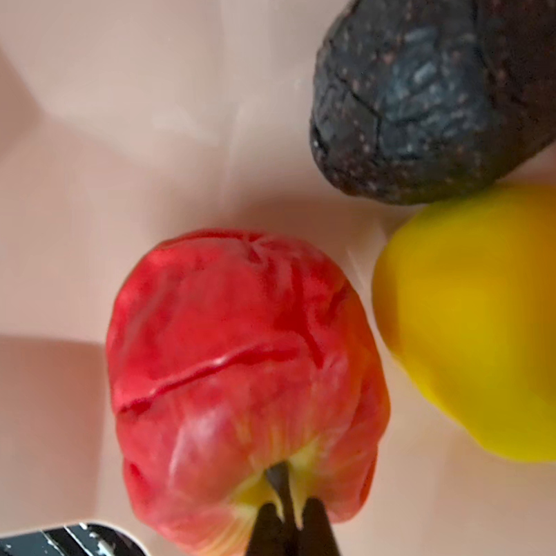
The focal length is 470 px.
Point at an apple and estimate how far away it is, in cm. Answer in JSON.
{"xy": [240, 346], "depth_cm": 9.2}
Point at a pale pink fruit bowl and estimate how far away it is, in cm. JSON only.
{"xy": [14, 72], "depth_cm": 11.6}
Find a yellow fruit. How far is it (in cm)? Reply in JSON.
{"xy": [543, 317], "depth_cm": 9.0}
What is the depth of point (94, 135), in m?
0.134
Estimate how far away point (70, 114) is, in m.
0.129
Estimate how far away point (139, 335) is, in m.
0.100
